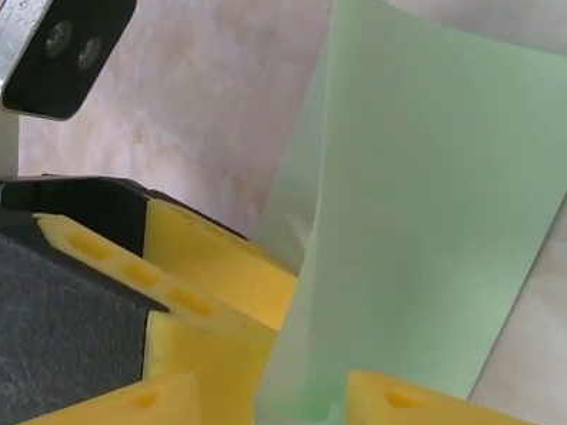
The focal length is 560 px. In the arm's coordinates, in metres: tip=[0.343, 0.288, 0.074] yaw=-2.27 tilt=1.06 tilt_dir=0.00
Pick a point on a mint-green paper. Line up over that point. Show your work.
Mint-green paper: at (452, 136)
Where the gripper would land: (476, 381)
Error right in the image ≈ 0.002 m
Error up in the image ≈ 0.061 m
Image right, in the arm's axes = (cos(yaw), sin(yaw)) = (cos(-2.27), sin(-2.27)) = (-0.644, -0.765)
Image up, in the arm's axes = (-sin(yaw), cos(yaw)) = (0.765, -0.644)
Move = error right × image right + error up × image up = 0.002 × (-0.644, -0.765) + 0.061 × (0.765, -0.644) = (0.045, -0.041) m
Goal = tip + move = (0.343, 0.288) + (0.045, -0.041) = (0.388, 0.247) m
Length of the move = √(0.045² + (-0.041)²) = 0.061 m
Already lined up (within 0.02 m)? 0.061 ≥ 0.02, so no
